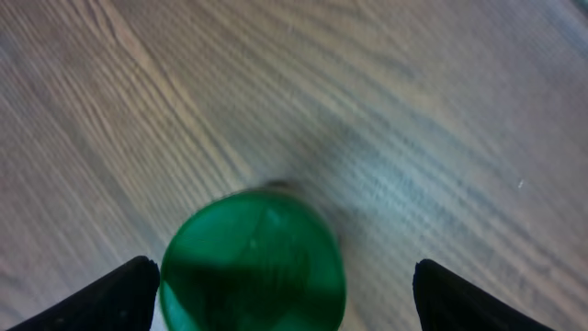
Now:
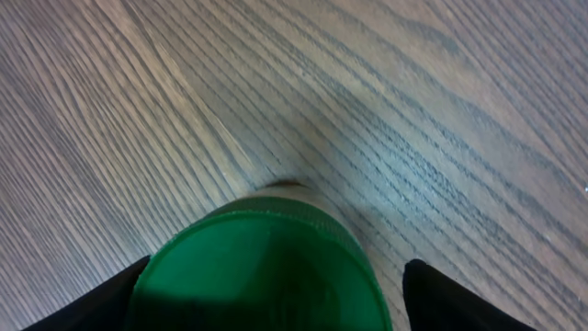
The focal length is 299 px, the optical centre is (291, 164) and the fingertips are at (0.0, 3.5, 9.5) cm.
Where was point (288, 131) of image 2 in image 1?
[279, 144]
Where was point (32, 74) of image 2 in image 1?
[67, 102]
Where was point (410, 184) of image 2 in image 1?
[380, 184]
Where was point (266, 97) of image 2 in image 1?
[261, 117]
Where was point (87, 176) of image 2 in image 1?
[113, 186]
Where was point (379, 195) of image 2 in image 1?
[356, 194]
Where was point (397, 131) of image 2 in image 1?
[368, 142]
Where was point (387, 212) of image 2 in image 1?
[362, 208]
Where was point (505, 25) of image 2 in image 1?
[451, 55]
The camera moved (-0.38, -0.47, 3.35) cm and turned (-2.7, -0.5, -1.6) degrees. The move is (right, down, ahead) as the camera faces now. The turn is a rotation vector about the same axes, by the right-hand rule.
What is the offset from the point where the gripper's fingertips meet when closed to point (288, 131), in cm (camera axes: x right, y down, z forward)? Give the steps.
Match in image 1: (279, 144)
Lens distortion: small
With the camera's turn undone = (279, 144) rotated by (2.7, 0.5, 1.6) degrees = (282, 130)
Shift in x = 282 - 288 = -6 px, too small to triangulate
Depth ~ 15.5 cm
Right of the camera = (x - centre x) * depth / focal length = (288 - 291) * 15.5 / 299 = -0.2 cm
Down from the camera = (y - centre y) * depth / focal length = (131 - 164) * 15.5 / 299 = -1.7 cm
Offset = (right, down, depth) - fingertips = (-0.2, -1.7, 15.5) - (0.0, 3.5, 9.5) = (-0.2, -5.2, 6.0) cm
Between the fingers? no
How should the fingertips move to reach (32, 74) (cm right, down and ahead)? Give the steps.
Match in image 1: (67, 102)
Lens distortion: small
With the camera's turn undone = (67, 102) rotated by (2.7, 0.5, 1.6) degrees = (71, 81)
Shift in x = 71 - 32 = 39 px
Pixels from centre = 71 - 291 = -220 px
Depth = (focal length * move right - pixels from centre * move ahead) / shift = (299 * (-0.38) - (-220) * 3.35) / 39 = (-113.62 - (-737)) / 39 = 623.38 / 39 = 16.0 cm
Right of the camera ~ -14.0 cm
Down from the camera ~ -4.9 cm
Offset = (right, down, depth) - fingertips = (-14.0, -4.9, 16.0) - (0.0, 3.5, 9.5) = (-14.0, -8.4, 6.5) cm
Between the fingers? no
